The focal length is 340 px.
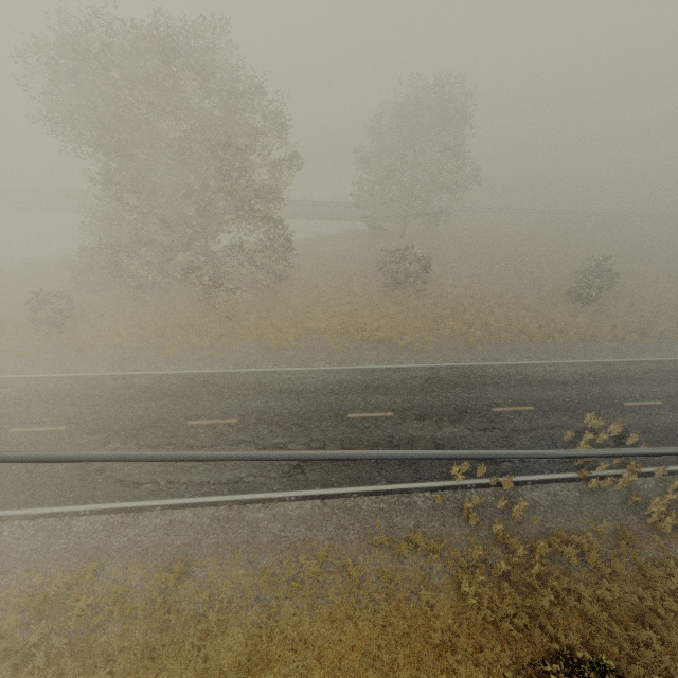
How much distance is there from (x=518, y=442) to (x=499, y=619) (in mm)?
7376

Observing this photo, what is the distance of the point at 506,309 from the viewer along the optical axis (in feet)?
83.7

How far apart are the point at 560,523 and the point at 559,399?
7.03 metres

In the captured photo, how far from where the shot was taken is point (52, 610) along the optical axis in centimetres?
1016

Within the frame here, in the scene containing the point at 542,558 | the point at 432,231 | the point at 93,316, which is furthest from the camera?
the point at 432,231

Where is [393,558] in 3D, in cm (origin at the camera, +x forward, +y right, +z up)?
(1175, 189, -762)

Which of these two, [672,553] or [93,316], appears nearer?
[672,553]

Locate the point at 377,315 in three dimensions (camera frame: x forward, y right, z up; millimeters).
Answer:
(24359, 2778, 1713)

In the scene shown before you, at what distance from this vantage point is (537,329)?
22.8 meters

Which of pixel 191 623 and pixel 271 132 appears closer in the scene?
pixel 191 623

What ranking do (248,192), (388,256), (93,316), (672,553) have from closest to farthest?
(672,553), (248,192), (93,316), (388,256)

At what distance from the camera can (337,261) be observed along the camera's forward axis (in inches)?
1209

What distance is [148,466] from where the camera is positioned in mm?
13750

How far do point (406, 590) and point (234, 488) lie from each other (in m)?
7.06

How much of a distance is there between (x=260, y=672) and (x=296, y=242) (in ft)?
101

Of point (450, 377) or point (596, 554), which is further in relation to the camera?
point (450, 377)

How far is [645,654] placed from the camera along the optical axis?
9.96 m

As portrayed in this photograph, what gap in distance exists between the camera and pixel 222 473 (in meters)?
13.7

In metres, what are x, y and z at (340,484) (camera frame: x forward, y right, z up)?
(13.65, 0.06, -5.86)

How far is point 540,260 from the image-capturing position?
1321 inches
